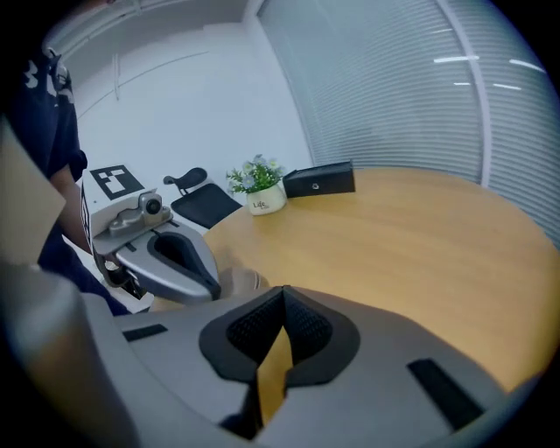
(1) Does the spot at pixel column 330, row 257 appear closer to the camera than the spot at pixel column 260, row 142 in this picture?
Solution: yes
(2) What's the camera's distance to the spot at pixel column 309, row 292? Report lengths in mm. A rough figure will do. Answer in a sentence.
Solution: The distance from the camera to the spot at pixel column 309, row 292 is 96 millimeters.
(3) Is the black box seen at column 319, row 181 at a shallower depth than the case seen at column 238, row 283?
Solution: no
